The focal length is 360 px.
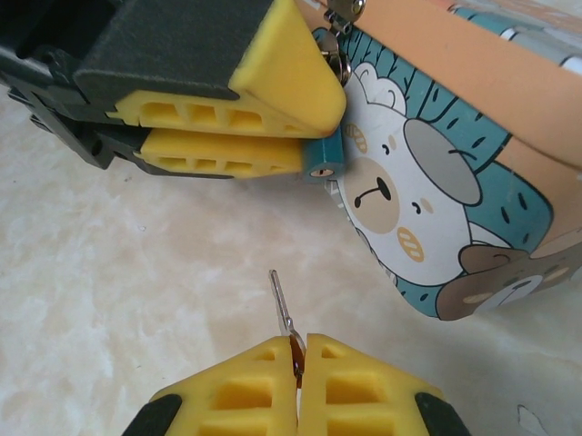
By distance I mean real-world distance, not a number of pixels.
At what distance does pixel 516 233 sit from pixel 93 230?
0.256 meters

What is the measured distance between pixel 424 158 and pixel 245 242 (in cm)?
13.7

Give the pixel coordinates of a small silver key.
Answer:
(282,307)

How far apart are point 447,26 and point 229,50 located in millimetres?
52

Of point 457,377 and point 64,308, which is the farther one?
point 64,308

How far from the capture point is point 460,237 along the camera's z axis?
9.0cm

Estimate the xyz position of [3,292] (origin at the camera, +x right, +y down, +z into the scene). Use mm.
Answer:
(-192, 47, 236)

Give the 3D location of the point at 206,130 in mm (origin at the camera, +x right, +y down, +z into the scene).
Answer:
(-26, -28, 110)

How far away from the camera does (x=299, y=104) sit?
102 mm

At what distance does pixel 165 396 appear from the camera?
6.3 centimetres

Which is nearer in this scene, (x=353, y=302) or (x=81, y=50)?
(x=81, y=50)

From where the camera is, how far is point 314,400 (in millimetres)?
62

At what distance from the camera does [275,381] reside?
0.068 m

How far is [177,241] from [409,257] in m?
0.159

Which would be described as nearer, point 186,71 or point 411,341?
point 186,71

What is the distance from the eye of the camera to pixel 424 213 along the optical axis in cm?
10.0

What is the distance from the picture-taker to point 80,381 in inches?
7.27

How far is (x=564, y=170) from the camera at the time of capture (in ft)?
0.224
